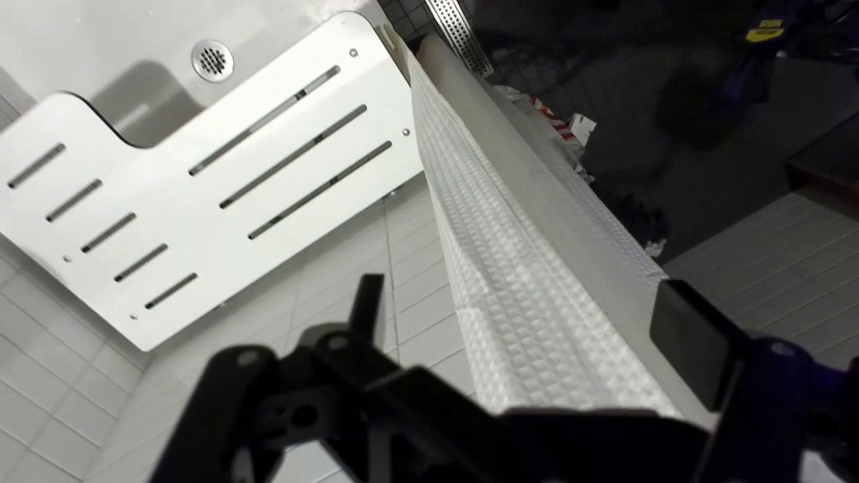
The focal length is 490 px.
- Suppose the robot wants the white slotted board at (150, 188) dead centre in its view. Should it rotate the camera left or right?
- left
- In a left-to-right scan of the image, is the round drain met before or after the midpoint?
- before
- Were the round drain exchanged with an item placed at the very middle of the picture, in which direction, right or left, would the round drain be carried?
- right
